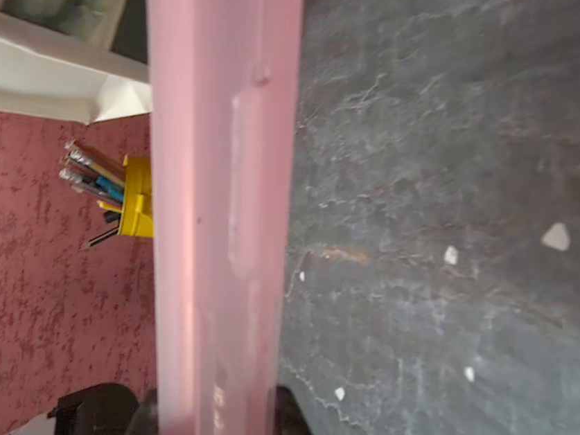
distance camera the yellow pencil pot near x=136, y=192
Report lengths in cm.
=> 49.8
Which is at a greater distance from the camera, the surface at x=531, y=422 or the surface at x=161, y=163?
=> surface at x=531, y=422
Tell me the distance between the camera and the surface at x=310, y=411. Report lengths in cm.
=> 33.4
Is it more than 12 cm from the camera to the surface at x=475, y=428? (Y/N)
=> Y
Compute the depth of the surface at x=12, y=265 in camera coordinates. Report lengths in cm.
=> 63.6
Any idea how far the surface at x=475, y=428 is from the yellow pencil pot near x=136, y=192? Report lengths in cm.
=> 38.9
From the camera, how far is the surface at x=429, y=145? Report lengths in cm.
=> 23.9
